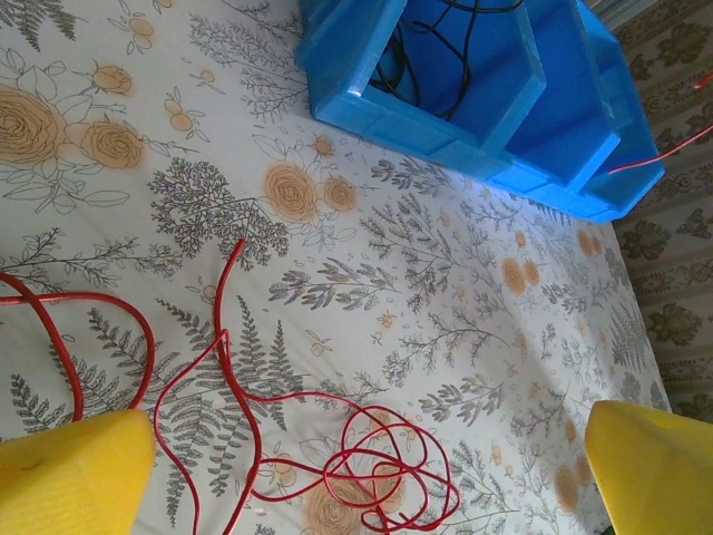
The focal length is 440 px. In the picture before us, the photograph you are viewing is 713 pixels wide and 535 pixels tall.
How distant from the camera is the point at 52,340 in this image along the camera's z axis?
17.4cm

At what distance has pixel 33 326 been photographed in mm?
180

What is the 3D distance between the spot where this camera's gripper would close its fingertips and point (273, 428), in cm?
15.7

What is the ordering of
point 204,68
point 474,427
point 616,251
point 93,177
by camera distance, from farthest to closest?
point 616,251 > point 474,427 > point 204,68 > point 93,177

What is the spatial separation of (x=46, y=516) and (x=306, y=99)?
30.6 cm

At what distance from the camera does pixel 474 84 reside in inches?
14.43

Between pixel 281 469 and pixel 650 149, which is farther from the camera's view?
pixel 650 149

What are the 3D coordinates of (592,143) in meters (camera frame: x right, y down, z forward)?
(0.235, -0.127, 0.436)

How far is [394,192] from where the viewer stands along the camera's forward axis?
1.177 feet

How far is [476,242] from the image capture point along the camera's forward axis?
41.6cm

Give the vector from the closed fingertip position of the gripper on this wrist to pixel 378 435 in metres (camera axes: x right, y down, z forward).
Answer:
(0.010, 0.072, 0.183)

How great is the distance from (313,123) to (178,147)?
0.357 feet

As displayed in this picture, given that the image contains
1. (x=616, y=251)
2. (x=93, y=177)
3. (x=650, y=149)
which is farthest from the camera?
(x=616, y=251)

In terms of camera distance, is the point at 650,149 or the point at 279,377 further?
the point at 650,149

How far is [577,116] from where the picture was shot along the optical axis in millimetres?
450

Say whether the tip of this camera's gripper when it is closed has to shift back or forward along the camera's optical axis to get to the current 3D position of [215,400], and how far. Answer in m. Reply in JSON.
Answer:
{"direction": "forward", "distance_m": 0.125}

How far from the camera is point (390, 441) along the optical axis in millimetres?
281

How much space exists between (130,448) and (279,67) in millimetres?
293

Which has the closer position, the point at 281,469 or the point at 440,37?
the point at 281,469

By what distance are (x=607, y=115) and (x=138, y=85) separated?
422 millimetres

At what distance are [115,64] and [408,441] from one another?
0.946 feet

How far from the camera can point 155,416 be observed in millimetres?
196

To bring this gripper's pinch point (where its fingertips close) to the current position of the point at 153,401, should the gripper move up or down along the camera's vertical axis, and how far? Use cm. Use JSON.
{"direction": "down", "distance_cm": 2.8}

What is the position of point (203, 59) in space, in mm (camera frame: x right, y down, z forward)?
(-100, -133, 274)

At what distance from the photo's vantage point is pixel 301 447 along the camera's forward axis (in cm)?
24.1

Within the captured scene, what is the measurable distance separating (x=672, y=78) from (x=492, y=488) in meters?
0.718

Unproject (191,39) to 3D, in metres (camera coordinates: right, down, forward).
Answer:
(-0.107, -0.145, 0.272)
